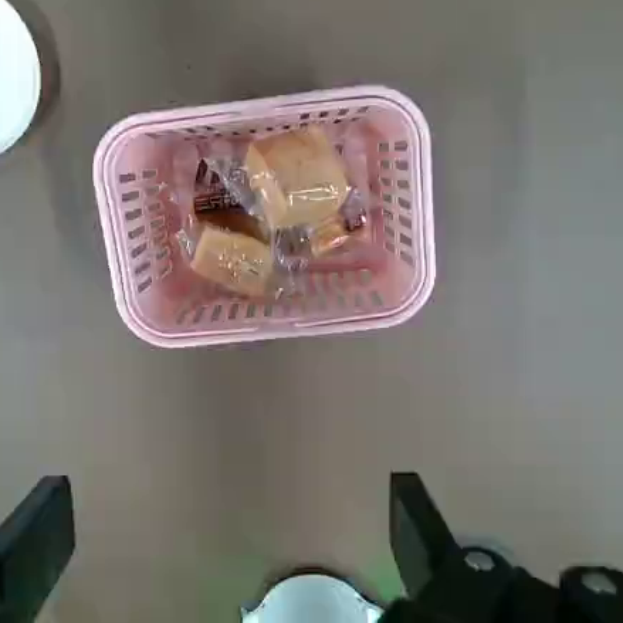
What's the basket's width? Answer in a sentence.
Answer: Measured across, the basket comes to 10.8 inches.
